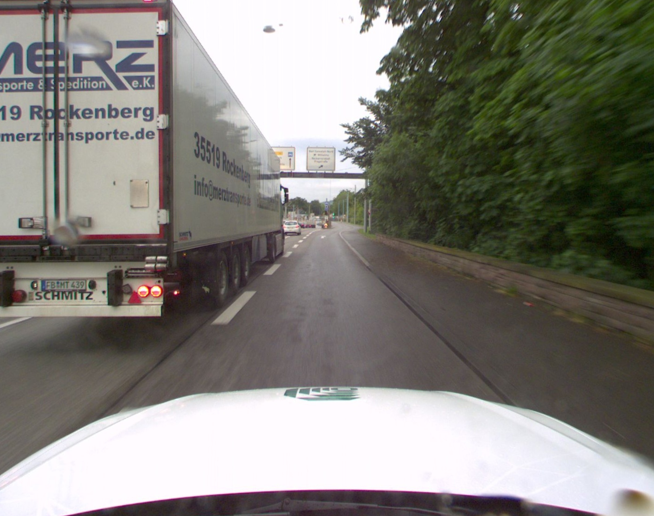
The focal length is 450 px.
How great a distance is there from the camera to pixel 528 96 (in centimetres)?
866

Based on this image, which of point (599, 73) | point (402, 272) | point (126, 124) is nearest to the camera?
point (126, 124)

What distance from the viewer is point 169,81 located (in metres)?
4.71

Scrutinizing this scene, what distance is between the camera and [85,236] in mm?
4272

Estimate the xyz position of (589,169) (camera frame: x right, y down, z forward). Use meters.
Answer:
(4.29, -1.45, 7.43)

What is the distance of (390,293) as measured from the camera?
936cm

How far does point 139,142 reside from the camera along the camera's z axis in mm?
4207

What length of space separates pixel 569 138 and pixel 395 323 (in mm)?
3625

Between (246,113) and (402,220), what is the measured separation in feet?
47.5

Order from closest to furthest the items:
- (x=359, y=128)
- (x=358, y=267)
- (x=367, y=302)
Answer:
1. (x=367, y=302)
2. (x=358, y=267)
3. (x=359, y=128)

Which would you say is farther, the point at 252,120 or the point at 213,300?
the point at 252,120

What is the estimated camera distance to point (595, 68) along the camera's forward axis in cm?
459

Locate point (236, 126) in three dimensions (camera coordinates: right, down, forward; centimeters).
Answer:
(-182, -258, 870)

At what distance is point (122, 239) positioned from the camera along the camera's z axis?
4.29 meters

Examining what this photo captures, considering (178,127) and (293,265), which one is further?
(293,265)

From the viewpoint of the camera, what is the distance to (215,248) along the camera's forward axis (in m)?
7.25

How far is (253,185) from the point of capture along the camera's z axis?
10.9 meters

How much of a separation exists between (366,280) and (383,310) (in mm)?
3634

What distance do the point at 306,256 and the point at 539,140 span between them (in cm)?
1171

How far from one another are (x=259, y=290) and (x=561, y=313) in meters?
5.75

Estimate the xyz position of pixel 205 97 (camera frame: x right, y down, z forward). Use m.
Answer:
(-1.80, -2.33, 6.34)

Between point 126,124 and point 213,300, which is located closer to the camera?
point 126,124

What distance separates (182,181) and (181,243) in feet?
2.41
